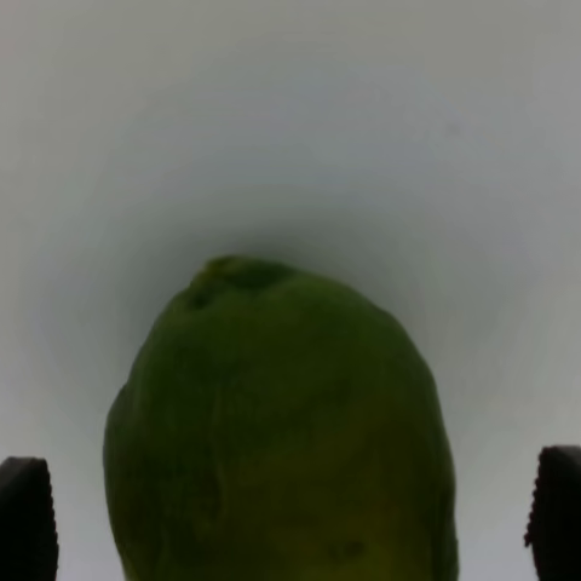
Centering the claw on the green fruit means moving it 0.1 in left and 0.5 in up.
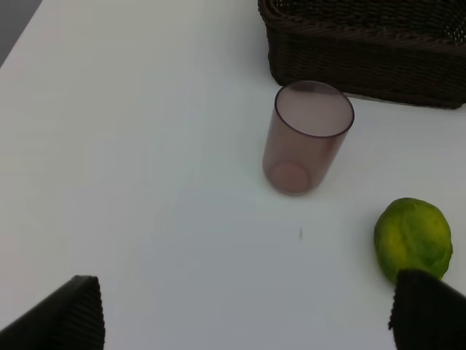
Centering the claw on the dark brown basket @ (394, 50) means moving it 6.3 in right and 0.7 in up.
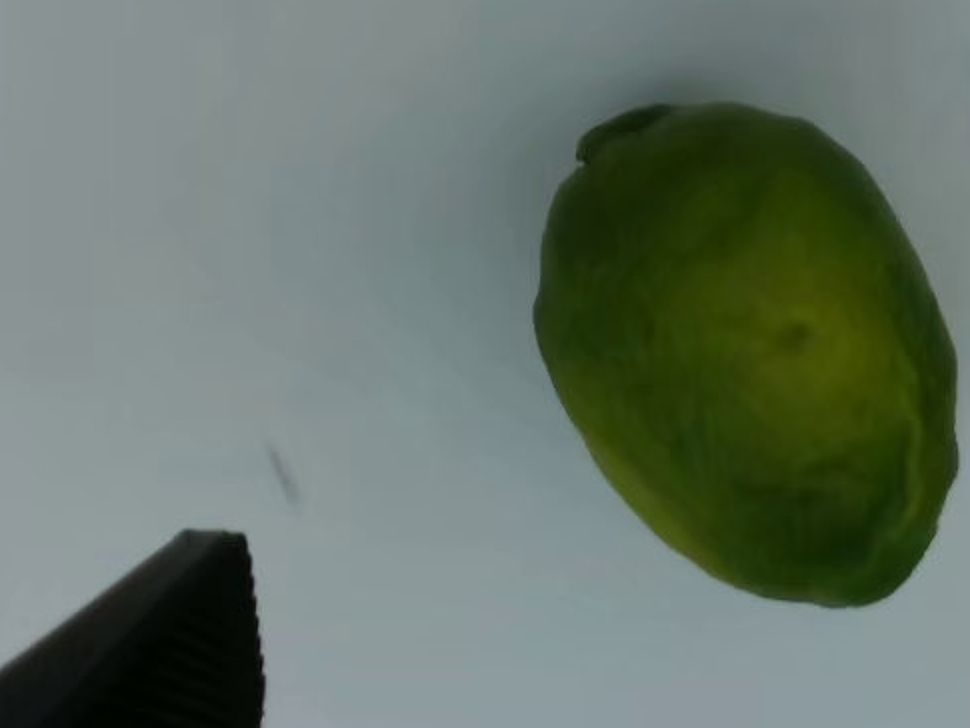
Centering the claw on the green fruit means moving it 0.6 in right and 0.1 in up.
